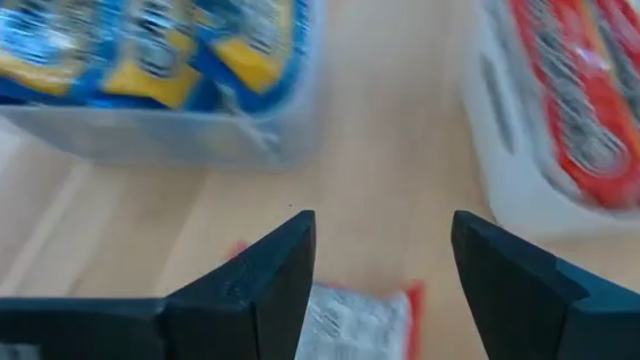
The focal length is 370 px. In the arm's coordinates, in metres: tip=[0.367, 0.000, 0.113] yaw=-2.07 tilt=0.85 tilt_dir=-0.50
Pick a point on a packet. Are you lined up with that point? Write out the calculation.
Packet: at (357, 317)
Going straight down, the gripper lands at: (367, 289)
Offset right in the picture ≈ -0.007 m
Offset up in the picture ≈ -0.017 m
Picture right, in the arm's axes = (cos(yaw), sin(yaw)) = (cos(-2.07), sin(-2.07)) = (-0.479, -0.878)
Picture up, in the arm's axes = (-sin(yaw), cos(yaw)) = (0.878, -0.479)
Move = offset right × picture right + offset up × picture up = -0.007 × (-0.479, -0.878) + (-0.017) × (0.878, -0.479) = (-0.012, 0.014) m
New position = tip + move = (0.367, 0.000) + (-0.012, 0.014) = (0.355, 0.014) m
Length of the move = √((-0.012)² + 0.014²) = 0.018 m
Lined up (within 0.02 m)? 0.018 < 0.02, so yes
